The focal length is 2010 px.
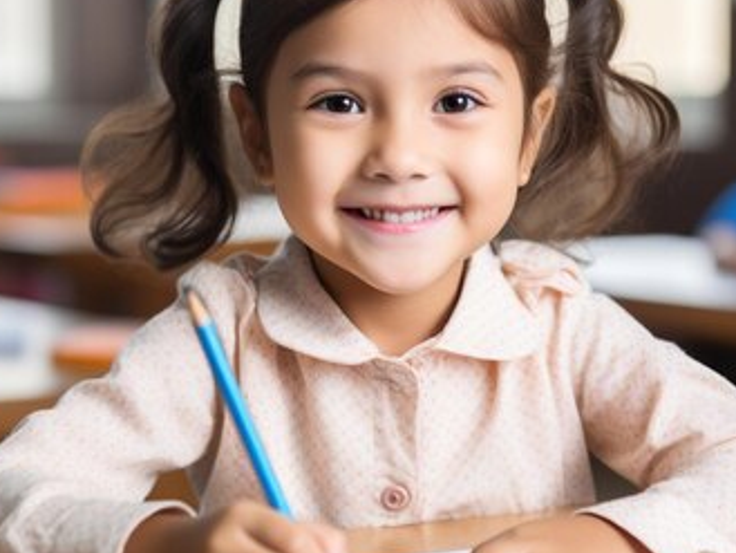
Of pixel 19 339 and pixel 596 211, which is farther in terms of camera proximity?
pixel 19 339

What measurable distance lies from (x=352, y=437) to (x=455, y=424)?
6 centimetres

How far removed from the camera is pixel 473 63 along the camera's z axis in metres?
1.10

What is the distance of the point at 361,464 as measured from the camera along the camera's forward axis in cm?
122

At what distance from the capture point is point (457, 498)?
1228mm

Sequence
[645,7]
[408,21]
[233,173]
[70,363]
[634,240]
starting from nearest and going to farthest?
[408,21] → [233,173] → [70,363] → [634,240] → [645,7]

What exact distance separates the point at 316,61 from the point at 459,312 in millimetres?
203

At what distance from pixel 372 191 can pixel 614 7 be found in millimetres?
270

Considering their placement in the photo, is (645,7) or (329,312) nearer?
(329,312)

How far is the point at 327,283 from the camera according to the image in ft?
4.05

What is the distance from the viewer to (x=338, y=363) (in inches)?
47.3

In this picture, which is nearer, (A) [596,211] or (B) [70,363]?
(A) [596,211]

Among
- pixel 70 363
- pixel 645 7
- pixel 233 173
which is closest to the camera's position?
pixel 233 173

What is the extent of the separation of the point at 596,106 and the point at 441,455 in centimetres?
25

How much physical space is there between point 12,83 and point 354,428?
5.02 metres

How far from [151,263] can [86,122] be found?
4.69m

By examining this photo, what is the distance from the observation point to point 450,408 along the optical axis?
1.23 m

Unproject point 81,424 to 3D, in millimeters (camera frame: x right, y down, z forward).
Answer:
(-160, 82, 1119)

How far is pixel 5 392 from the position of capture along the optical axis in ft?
6.93

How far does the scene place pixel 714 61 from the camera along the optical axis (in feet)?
15.1

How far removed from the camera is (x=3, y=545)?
3.23 feet

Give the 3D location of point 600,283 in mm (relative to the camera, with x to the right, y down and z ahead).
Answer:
(365, 11, 3153)

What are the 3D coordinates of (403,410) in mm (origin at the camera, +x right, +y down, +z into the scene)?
(22, 81, 1216)
